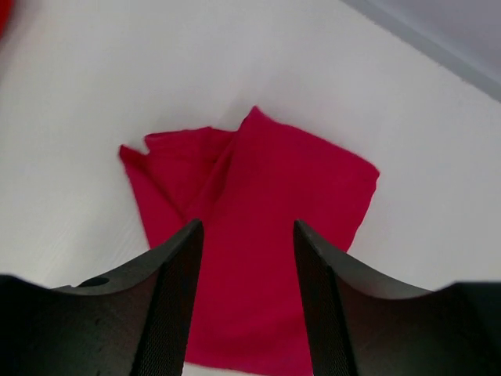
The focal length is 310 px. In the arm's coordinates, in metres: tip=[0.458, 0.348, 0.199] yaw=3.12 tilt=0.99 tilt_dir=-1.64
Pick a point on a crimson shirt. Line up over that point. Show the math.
Crimson shirt: at (266, 176)
Where the gripper would land: (237, 224)
Offset right in the image ≈ 0.028 m
Offset up in the image ≈ 0.047 m
Image right, in the arm's axes = (cos(yaw), sin(yaw)) = (cos(3.12), sin(3.12)) = (-1.000, 0.022)
Image up, in the arm's axes = (-sin(yaw), cos(yaw)) = (-0.022, -1.000)
Move = offset right × image right + offset up × image up = 0.028 × (-1.000, 0.022) + 0.047 × (-0.022, -1.000) = (-0.029, -0.046) m
Goal = tip + move = (0.458, 0.348) + (-0.029, -0.046) = (0.429, 0.302) m
Length of the move = √((-0.029)² + (-0.046)²) = 0.054 m
Already lined up (within 0.02 m)? 0.054 ≥ 0.02, so no
